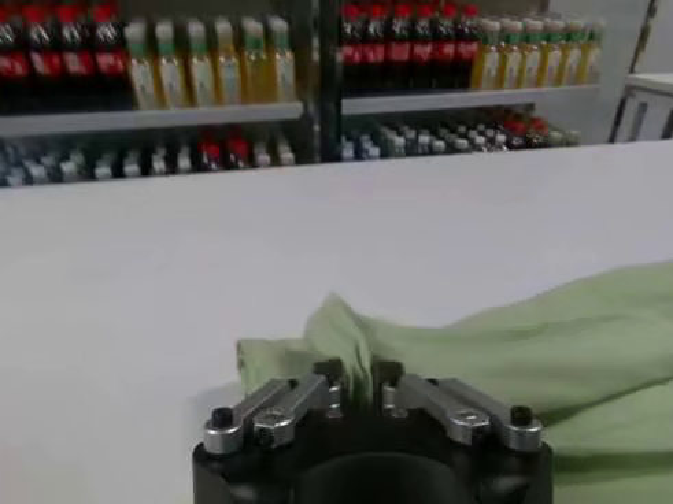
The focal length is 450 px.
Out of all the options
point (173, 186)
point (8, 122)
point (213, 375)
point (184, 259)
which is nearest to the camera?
point (213, 375)

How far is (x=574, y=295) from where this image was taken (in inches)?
13.99

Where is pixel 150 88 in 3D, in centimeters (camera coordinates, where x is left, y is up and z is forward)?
(47.3, 41.5, 113.2)

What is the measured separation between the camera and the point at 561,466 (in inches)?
9.28

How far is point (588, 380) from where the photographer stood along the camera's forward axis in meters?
0.279

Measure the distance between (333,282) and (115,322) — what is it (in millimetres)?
173

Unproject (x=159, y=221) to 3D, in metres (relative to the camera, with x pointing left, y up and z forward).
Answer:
(0.185, 0.032, 0.469)

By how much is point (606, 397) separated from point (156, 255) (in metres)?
0.371

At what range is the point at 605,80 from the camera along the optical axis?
143.8 centimetres

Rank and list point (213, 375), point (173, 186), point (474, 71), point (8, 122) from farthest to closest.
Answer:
point (474, 71) > point (8, 122) > point (173, 186) > point (213, 375)

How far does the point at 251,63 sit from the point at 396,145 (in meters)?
0.479

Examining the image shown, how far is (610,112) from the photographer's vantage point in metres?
1.456

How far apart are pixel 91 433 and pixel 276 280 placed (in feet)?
0.575

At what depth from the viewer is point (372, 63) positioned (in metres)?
1.262

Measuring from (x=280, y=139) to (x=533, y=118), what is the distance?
861 millimetres

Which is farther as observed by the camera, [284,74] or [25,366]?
[284,74]

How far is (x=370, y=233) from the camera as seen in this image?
0.447m

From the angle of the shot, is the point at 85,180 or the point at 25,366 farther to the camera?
the point at 85,180

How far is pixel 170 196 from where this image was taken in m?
0.514

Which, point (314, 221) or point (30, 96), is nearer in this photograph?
point (314, 221)

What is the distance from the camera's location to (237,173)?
571mm

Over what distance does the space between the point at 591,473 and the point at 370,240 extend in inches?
10.19

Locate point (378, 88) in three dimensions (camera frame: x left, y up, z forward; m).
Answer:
(-0.122, 0.472, 1.302)
